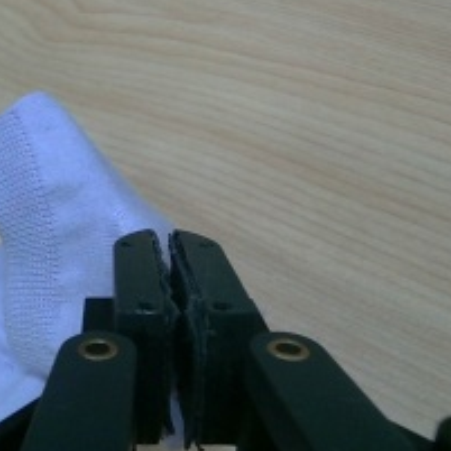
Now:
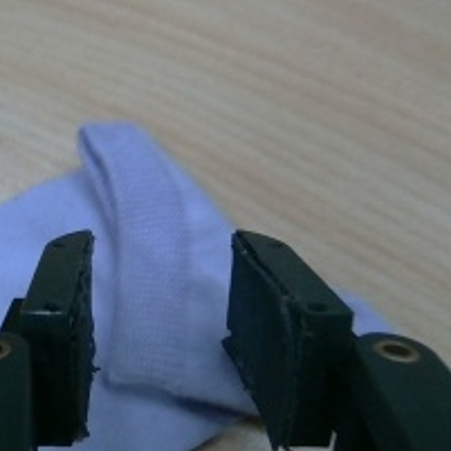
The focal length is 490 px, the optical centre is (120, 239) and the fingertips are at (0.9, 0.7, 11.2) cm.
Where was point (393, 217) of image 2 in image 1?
[421, 179]
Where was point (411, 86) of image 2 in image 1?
[427, 72]
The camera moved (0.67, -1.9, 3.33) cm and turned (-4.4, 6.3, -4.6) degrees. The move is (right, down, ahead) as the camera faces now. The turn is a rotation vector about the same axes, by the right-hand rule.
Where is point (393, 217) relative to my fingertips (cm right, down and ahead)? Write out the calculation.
Match in image 1: (421, 179)
Lens distortion: small
With the camera's turn undone = (421, 179) rotated by (4.4, -6.3, 4.6) degrees = (359, 166)
Parallax in y = 166 - 217 = -51 px
Pixels from centre = 166 - 239 = -73 px
Depth = (focal length × move down - pixels from centre × move ahead) / parallax = (490 × (-1.9) - (-73) × 3.33) / (-51) = (-931 - (-243.09)) / (-51) = -687.91 / (-51) = 13.5 cm
Right of the camera = (x - centre x) × depth / focal length = (393 - 120) × 13.5 / 490 = 7.5 cm
Down from the camera = (y - centre y) × depth / focal length = (217 - 239) × 13.5 / 490 = -0.6 cm
From the fingertips = (right, down, depth) - fingertips = (7.5, -0.6, 13.5) - (0.9, 0.7, 11.2) = (6.6, -1.3, 2.3) cm
If I closed now, would that point be between the fingertips? no
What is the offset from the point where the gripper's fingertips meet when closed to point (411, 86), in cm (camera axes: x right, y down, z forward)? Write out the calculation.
Match in image 1: (427, 72)
Lens distortion: small
With the camera's turn undone = (427, 72) rotated by (4.4, -6.3, 4.6) degrees = (377, 63)
Parallax in x = 377 - 411 = -34 px
Pixels from centre = 377 - 120 = 257 px
Depth = (focal length × move right - pixels from centre × move ahead) / parallax = (490 × 0.67 - 257 × 3.33) / (-34) = (328.3 - 855.81) / (-34) = -527.51 / (-34) = 15.5 cm
Right of the camera = (x - centre x) × depth / focal length = (411 - 120) × 15.5 / 490 = 9.2 cm
Down from the camera = (y - centre y) × depth / focal length = (86 - 239) × 15.5 / 490 = -4.8 cm
From the fingertips = (right, down, depth) - fingertips = (9.2, -4.8, 15.5) - (0.9, 0.7, 11.2) = (8.3, -5.5, 4.3) cm
If I closed now, would that point be between the fingertips? no
